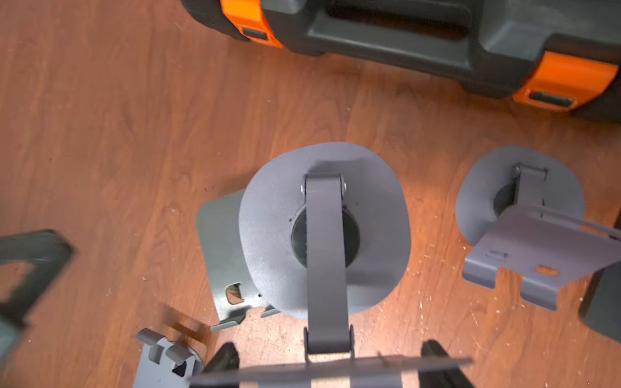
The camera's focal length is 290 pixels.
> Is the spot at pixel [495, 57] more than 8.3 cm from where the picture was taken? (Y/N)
Y
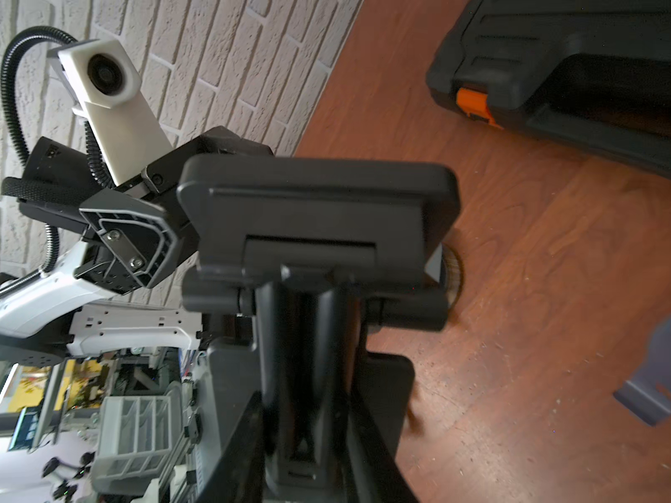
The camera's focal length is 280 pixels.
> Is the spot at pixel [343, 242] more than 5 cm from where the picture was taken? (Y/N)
Y
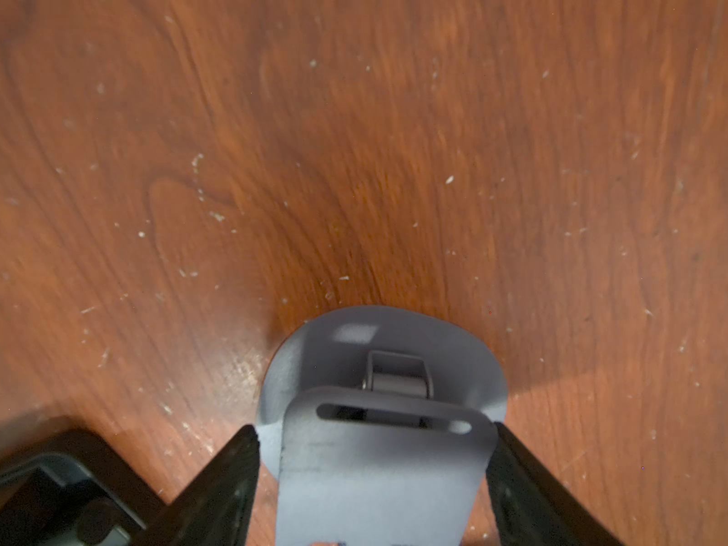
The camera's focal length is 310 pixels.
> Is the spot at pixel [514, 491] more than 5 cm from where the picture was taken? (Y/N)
Y
